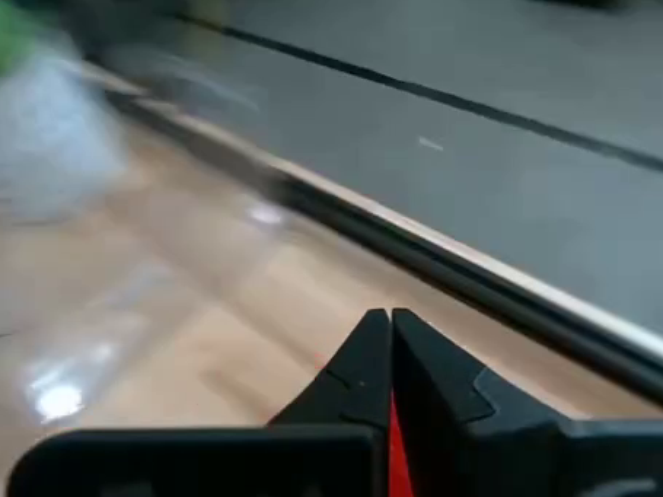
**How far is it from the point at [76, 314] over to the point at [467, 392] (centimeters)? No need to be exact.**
38

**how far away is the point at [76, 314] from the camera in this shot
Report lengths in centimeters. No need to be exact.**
37

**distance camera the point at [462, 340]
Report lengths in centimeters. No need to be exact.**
31

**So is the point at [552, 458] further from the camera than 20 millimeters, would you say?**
Yep

